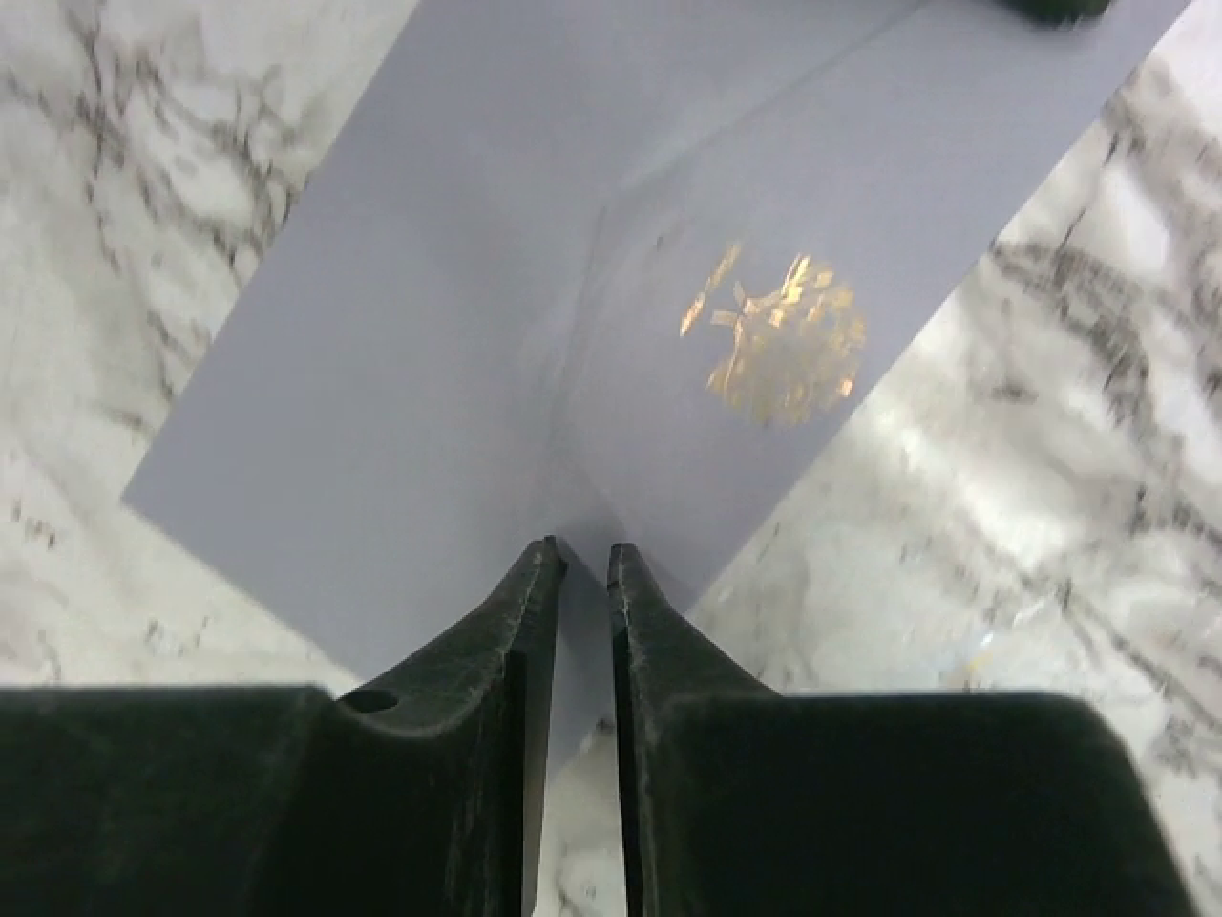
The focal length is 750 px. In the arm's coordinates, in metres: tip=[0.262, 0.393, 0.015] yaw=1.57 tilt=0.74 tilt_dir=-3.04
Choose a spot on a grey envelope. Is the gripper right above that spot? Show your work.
Grey envelope: at (571, 304)
Going straight down, the gripper lands at: (590, 556)
Gap right in the picture ~ -0.002 m
Gap up in the picture ~ 0.050 m
Picture right, in the arm's axes = (cos(yaw), sin(yaw)) = (cos(1.57), sin(1.57)) = (0.001, 1.000)
Picture up, in the arm's axes = (-sin(yaw), cos(yaw)) = (-1.000, 0.001)
Move = gap right * picture right + gap up * picture up = -0.002 * (0.001, 1.000) + 0.050 * (-1.000, 0.001) = (-0.050, -0.002) m
Target = tip + move = (0.262, 0.393) + (-0.050, -0.002) = (0.212, 0.391) m
Distance to move = sqrt((-0.050)**2 + (-0.002)**2) = 0.050 m
Lined up (within 0.02 m)? 0.050 >= 0.02, so no
